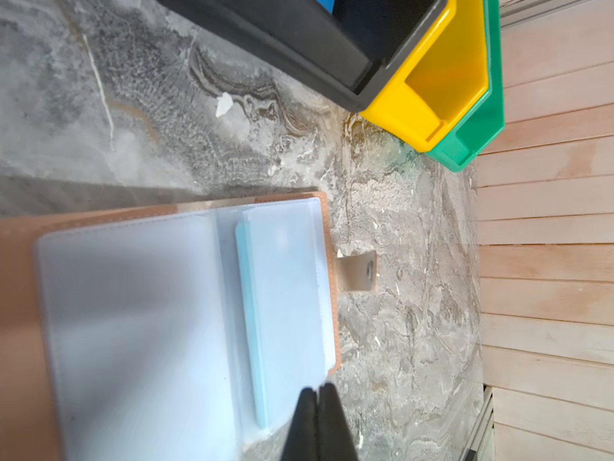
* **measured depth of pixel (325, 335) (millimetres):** 186
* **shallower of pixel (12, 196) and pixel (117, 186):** pixel (12, 196)
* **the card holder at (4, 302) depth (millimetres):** 76
